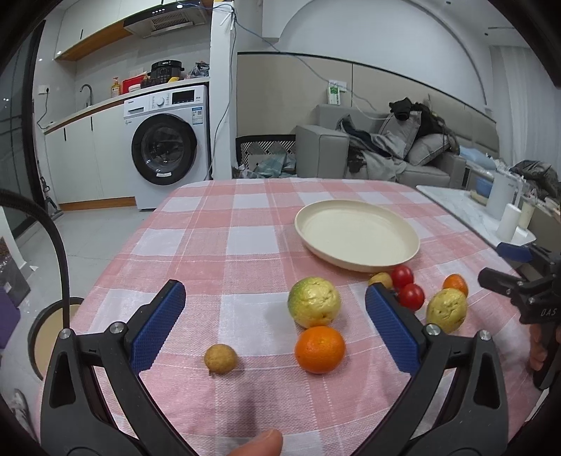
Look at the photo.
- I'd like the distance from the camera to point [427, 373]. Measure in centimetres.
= 4.0
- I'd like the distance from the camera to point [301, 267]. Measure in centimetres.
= 26.6
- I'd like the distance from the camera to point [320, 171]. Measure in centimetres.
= 121.1
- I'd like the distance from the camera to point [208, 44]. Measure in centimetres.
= 138.5
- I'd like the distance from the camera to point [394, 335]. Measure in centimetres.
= 7.0
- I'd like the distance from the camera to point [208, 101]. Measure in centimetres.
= 119.1
